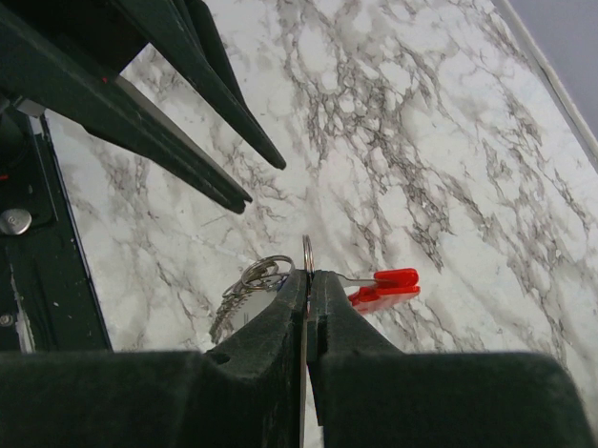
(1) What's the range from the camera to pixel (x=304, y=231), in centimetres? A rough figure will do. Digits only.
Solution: 50
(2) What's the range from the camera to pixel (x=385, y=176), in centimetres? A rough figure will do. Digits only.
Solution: 54
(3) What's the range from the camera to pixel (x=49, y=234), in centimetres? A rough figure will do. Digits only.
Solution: 46
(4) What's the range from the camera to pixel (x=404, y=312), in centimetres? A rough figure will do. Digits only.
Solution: 49
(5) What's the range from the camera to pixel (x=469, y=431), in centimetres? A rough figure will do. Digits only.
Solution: 3
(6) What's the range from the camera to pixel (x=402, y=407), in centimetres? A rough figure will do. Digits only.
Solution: 3
